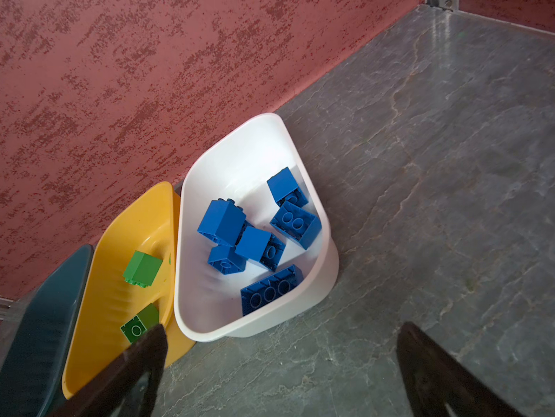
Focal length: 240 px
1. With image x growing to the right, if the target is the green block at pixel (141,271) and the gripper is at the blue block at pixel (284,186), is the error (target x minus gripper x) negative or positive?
negative
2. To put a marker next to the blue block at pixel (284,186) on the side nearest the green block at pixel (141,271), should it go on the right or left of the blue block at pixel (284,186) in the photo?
left
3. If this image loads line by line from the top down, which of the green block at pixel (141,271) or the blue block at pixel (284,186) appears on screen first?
the blue block
